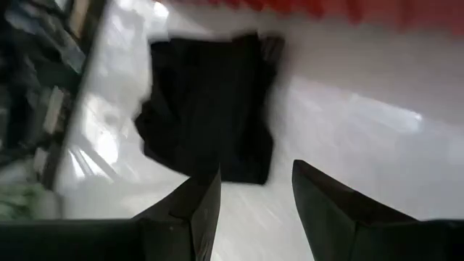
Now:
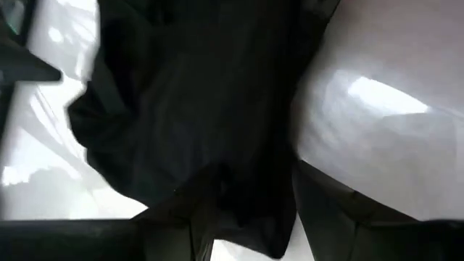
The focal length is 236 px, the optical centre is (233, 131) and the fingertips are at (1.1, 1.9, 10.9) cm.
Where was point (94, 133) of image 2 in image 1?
[151, 134]
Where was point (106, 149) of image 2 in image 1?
[159, 143]
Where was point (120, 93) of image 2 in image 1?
[168, 110]
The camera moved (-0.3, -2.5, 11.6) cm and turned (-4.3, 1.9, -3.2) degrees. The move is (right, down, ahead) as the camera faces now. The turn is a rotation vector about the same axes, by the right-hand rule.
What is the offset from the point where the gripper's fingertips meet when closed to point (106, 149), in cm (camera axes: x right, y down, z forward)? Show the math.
In image 1: (159, 143)
Lens distortion: small
Without the rotation = (159, 143) rotated by (4.3, -1.9, 3.2) degrees = (150, 121)
Shift in x = 150 - 106 = 44 px
Pixels from centre = 150 - 233 = -83 px
Depth = (focal length · move right - pixels from centre · move ahead) / shift = (236 · (-0.3) - (-83) · 11.6) / 44 = (-70.8 - (-962.8)) / 44 = 892 / 44 = 20.3 cm
Right of the camera = (x - centre x) · depth / focal length = (106 - 233) · 20.3 / 236 = -10.9 cm
Down from the camera = (y - centre y) · depth / focal length = (149 - 131) · 20.3 / 236 = 1.5 cm
Offset = (right, down, depth) - fingertips = (-10.9, 1.5, 20.3) - (1.1, 1.9, 10.9) = (-12.0, -0.4, 9.4) cm
Would closing now pinch that exact spot? no
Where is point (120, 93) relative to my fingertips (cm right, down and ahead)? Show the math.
In image 1: (168, 110)
Lens distortion: small
Without the rotation = (168, 110) rotated by (4.3, -1.9, 3.2) degrees = (161, 88)
Shift in x = 161 - 120 = 41 px
Pixels from centre = 161 - 233 = -72 px
Depth = (focal length · move right - pixels from centre · move ahead) / shift = (236 · (-0.3) - (-72) · 11.6) / 41 = (-70.8 - (-835.2)) / 41 = 764.4 / 41 = 18.6 cm
Right of the camera = (x - centre x) · depth / focal length = (120 - 233) · 18.6 / 236 = -8.9 cm
Down from the camera = (y - centre y) · depth / focal length = (93 - 131) · 18.6 / 236 = -3.0 cm
Offset = (right, down, depth) - fingertips = (-8.9, -3.0, 18.6) - (1.1, 1.9, 10.9) = (-10.0, -4.9, 7.7) cm
Would closing now pinch that exact spot? no
